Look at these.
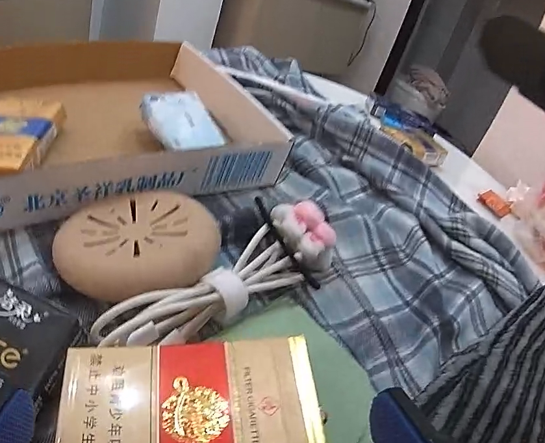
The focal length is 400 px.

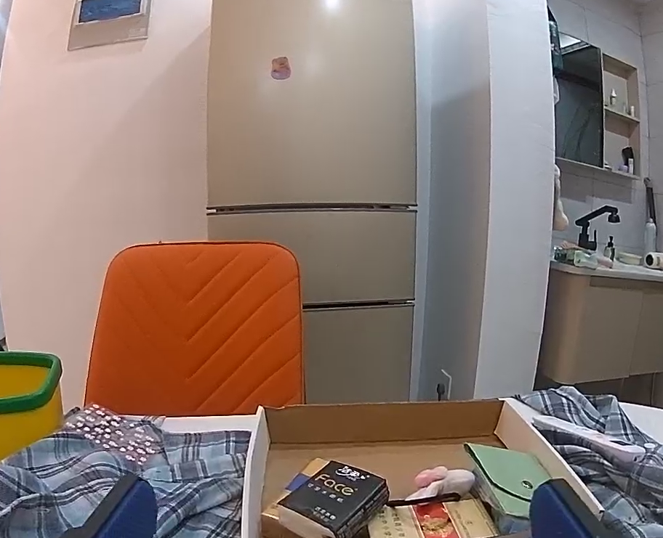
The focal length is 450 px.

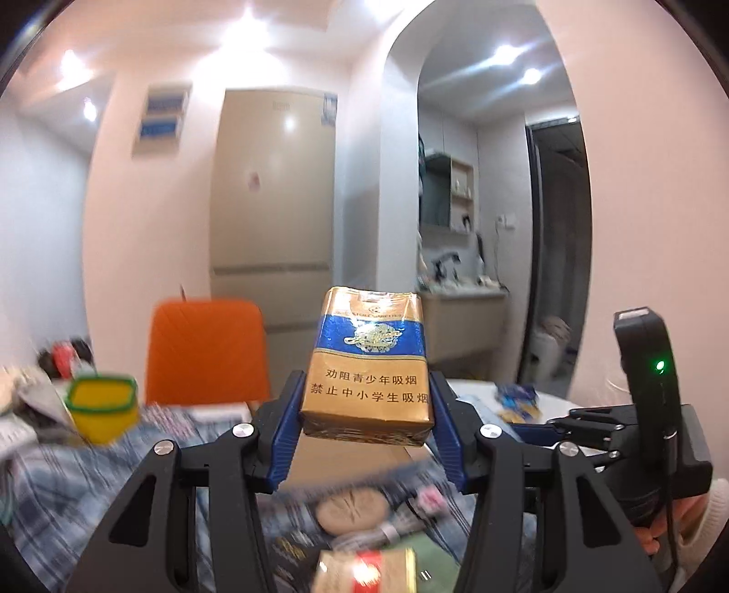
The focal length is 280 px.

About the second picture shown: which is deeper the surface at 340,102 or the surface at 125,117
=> The surface at 125,117
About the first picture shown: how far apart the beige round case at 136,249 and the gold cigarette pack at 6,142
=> Around 4.7 inches
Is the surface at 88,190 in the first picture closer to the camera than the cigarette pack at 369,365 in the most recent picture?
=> No
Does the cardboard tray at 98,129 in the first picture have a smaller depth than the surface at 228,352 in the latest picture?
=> Yes
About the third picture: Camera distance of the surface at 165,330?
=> Around 24.4 inches
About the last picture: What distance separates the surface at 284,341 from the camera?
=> Around 45.6 inches
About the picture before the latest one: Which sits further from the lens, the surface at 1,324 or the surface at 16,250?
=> The surface at 1,324
